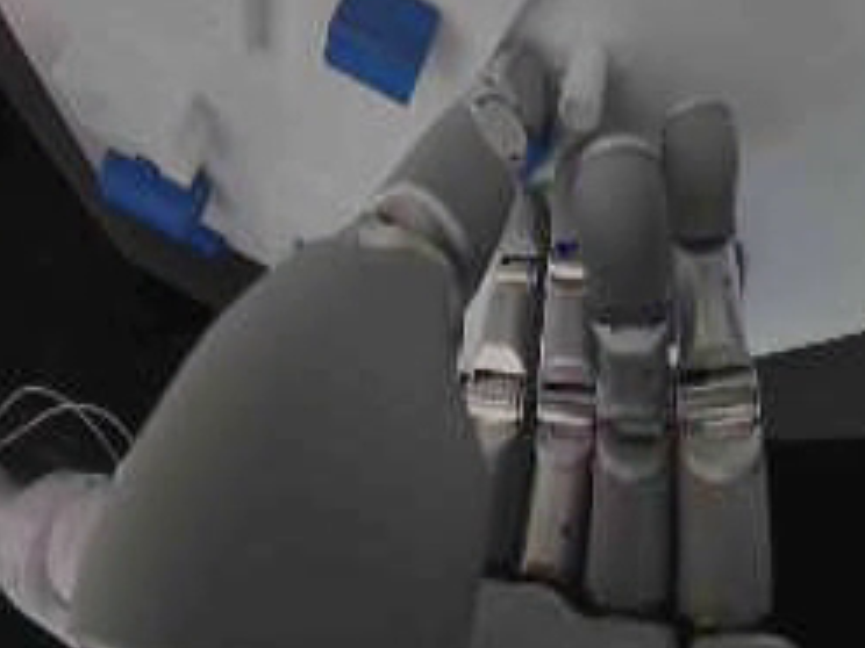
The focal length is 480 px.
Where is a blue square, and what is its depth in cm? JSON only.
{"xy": [378, 33], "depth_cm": 9.1}
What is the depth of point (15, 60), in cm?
22.9
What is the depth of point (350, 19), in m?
0.090
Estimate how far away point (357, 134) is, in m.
0.158
